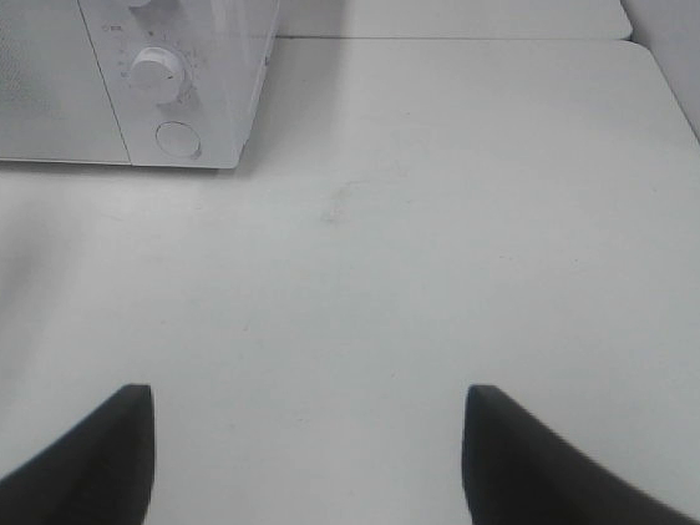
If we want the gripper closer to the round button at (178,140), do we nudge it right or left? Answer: left
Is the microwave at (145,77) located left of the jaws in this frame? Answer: Yes.
